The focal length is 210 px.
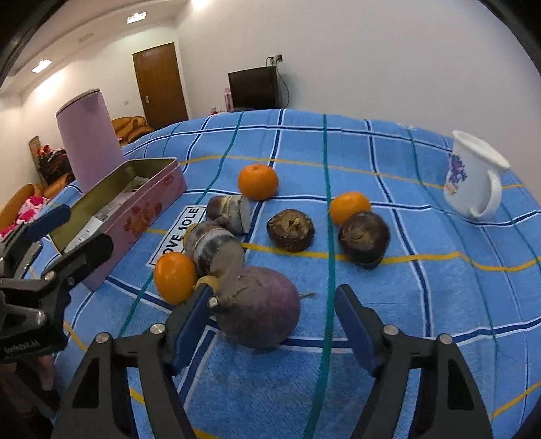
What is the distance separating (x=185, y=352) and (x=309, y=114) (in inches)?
14.53

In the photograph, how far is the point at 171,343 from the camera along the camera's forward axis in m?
0.06

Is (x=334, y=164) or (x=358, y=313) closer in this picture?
(x=358, y=313)

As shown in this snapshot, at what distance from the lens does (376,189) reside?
0.23 meters

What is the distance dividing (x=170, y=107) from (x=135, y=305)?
14.865 feet

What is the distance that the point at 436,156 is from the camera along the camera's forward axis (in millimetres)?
249

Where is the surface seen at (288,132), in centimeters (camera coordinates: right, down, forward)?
(2.7, -16.4, 31.3)

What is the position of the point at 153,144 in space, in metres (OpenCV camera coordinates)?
(-0.264, -0.195, 0.376)

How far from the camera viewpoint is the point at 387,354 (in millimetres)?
57

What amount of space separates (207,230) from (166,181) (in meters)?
0.13

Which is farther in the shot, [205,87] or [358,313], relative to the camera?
[205,87]

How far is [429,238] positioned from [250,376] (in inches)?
7.69

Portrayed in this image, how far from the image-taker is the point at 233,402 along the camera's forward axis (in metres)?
0.09

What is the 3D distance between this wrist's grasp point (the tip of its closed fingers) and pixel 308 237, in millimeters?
60

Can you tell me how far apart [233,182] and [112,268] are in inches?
7.38

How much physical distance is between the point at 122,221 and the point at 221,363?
178 millimetres

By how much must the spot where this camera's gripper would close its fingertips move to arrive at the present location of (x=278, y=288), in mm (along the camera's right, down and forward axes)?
(2, -7, -24)

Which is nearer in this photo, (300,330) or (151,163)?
(300,330)

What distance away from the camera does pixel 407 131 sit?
0.882ft

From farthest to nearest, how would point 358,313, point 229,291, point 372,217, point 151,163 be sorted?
point 151,163 → point 372,217 → point 229,291 → point 358,313

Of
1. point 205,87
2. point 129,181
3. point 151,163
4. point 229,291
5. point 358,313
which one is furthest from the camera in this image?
point 205,87

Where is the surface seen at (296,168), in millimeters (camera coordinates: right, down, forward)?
(32, -88, 275)

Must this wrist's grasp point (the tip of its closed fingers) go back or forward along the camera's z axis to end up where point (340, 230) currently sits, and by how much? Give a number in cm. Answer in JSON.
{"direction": "forward", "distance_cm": 3.5}

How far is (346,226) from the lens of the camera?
0.528ft

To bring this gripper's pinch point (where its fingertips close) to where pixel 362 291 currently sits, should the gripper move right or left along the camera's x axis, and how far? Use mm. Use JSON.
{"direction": "right", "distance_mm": 66}

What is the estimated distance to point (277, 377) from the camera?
100 mm

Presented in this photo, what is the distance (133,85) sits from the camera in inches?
99.21
